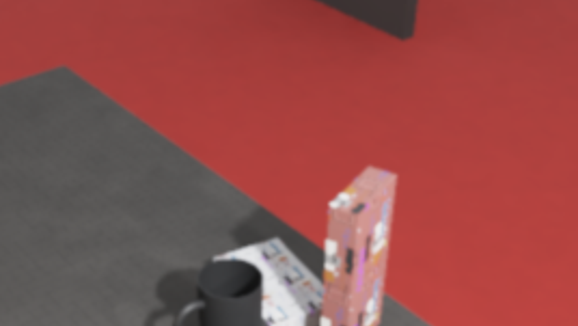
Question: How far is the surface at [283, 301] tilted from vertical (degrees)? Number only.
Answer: 90

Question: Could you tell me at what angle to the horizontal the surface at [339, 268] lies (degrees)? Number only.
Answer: 90

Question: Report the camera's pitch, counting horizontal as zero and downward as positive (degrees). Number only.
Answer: 32

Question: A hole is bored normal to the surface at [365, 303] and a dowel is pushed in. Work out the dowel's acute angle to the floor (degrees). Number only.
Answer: 0

